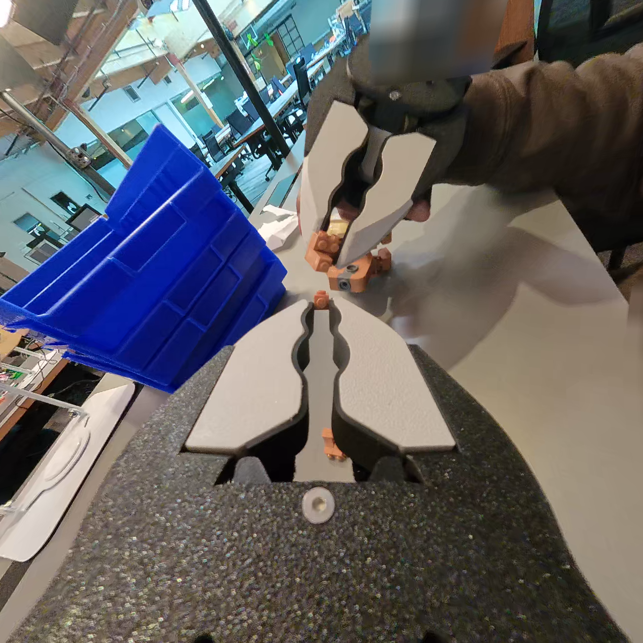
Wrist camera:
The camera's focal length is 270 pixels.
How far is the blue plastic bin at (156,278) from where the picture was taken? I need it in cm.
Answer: Approximately 24.4 centimetres
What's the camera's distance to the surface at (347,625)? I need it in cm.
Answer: Approximately 3.7 centimetres
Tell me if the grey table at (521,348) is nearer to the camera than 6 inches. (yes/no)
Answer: No
